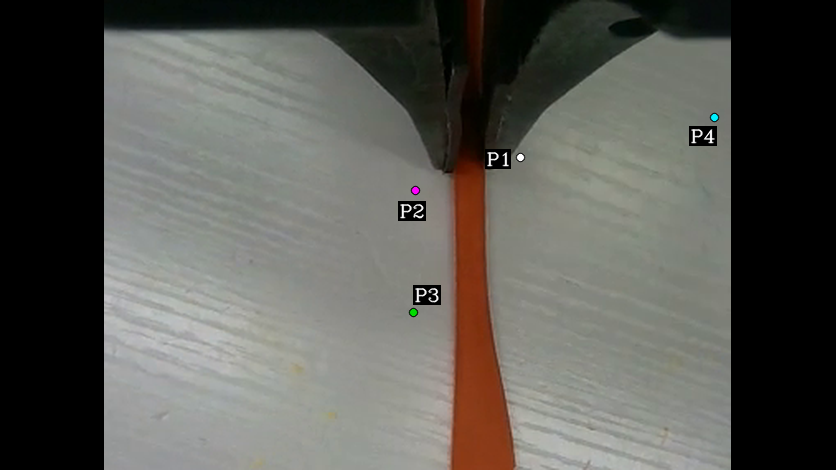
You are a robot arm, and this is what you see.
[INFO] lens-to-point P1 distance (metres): 0.151
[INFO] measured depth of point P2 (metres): 0.149
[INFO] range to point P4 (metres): 0.154
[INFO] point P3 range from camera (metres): 0.144
